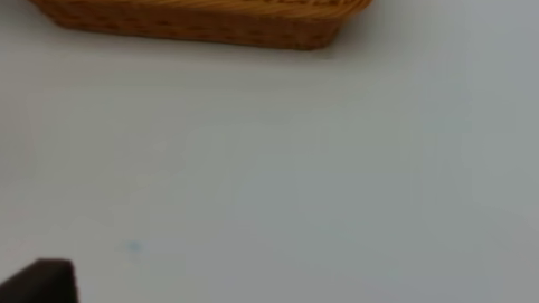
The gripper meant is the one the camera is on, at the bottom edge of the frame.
* **the light basket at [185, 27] distance to camera (mm):** 535
* **left or right from the fingertips to the light basket:** left
